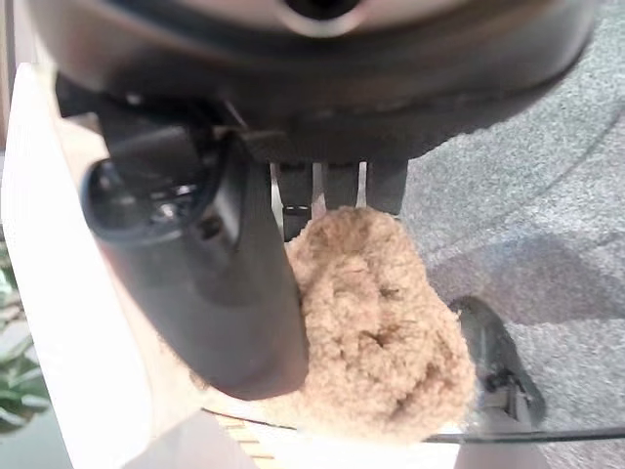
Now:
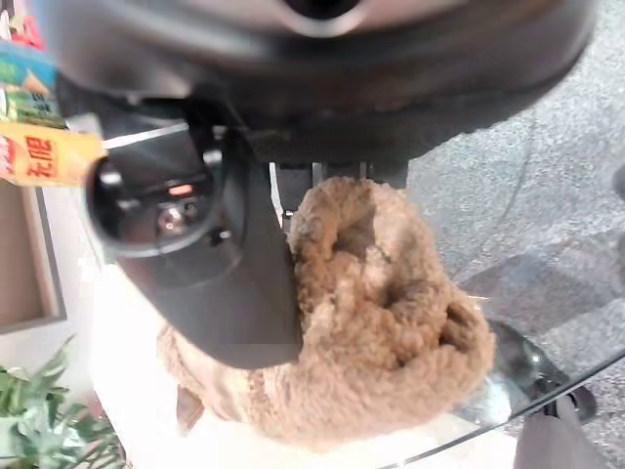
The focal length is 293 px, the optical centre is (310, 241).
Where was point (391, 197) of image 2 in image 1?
moved
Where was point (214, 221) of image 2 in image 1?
moved
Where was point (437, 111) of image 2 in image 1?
on the gripper
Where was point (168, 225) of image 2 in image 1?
moved
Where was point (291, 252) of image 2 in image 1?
moved
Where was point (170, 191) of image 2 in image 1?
moved
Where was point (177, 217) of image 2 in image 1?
moved
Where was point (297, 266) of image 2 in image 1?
moved
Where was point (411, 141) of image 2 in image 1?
on the gripper
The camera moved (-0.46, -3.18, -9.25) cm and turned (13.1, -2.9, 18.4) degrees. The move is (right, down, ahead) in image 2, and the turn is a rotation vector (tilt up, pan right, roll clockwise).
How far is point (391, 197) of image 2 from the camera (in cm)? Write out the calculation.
In image 1: it moved, so can't triangulate
Depth by eye: about 9.6 cm
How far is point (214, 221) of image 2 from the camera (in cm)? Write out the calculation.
In image 1: it moved, so can't triangulate
Depth by eye: about 5.6 cm
